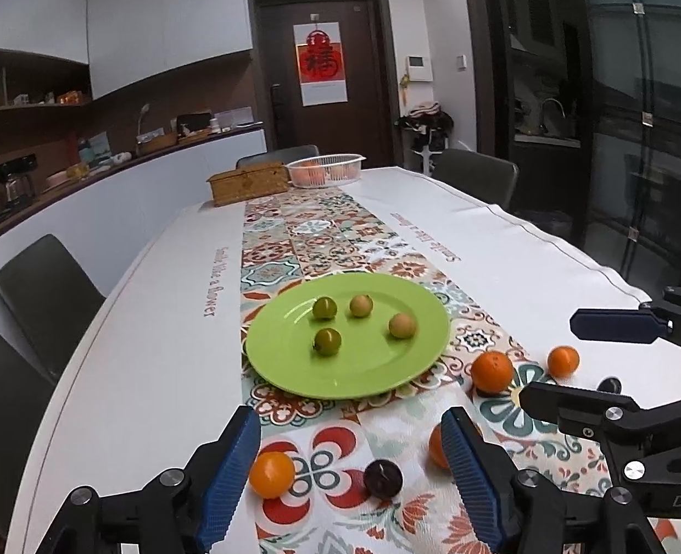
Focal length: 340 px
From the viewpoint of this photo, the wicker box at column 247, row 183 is 104.7 cm away.
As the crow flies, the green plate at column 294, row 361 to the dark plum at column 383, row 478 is 16.3 cm.
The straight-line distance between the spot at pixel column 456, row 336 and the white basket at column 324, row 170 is 80.8 cm.
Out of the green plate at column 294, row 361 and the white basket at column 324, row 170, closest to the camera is the green plate.
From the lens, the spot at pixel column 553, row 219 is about 205.9 cm away.
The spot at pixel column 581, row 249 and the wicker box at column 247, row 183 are 149.6 cm apart.
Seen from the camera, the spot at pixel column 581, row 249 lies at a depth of 133.7 cm.
